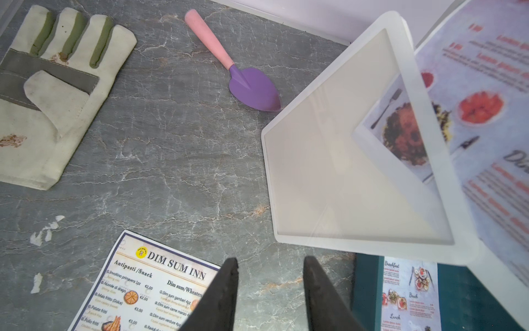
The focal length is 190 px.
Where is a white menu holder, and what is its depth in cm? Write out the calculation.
Location: (339, 206)
Endpoints: (298, 244), (454, 172)
Size in the image = √((454 - 298)² + (244 - 172)²) = 172 px
Real size ≈ 16.3 cm
Depth = focal length × real size / size in the image = 190 × 16.3 / 172 = 18.0 cm
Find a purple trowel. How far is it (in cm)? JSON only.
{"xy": [252, 87], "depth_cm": 33.2}
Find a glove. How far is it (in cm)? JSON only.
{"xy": [63, 60], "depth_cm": 27.4}
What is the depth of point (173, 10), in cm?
34.5
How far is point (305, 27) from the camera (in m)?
0.41
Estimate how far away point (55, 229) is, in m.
0.23
